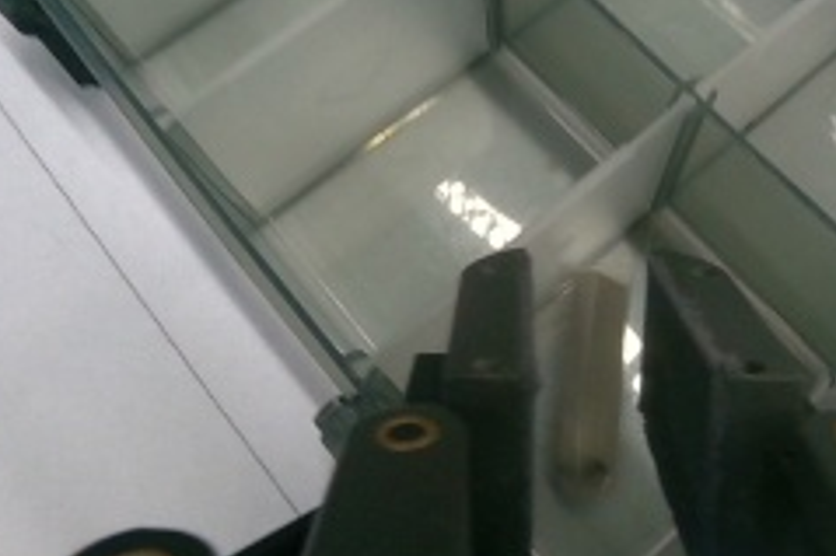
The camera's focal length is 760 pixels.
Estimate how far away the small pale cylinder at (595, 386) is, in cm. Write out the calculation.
True size ≈ 1.2 cm
Edge pixels: (555, 385), (625, 387)
Size in pixels = √((625 − 555)² + (387 − 385)²) = 70 px
Depth = focal length × true size ÷ size in pixels = 760 × 1.2 ÷ 70 = 13.0 cm
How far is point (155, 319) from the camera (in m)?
0.146
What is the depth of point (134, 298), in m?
0.147
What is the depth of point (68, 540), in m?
0.134
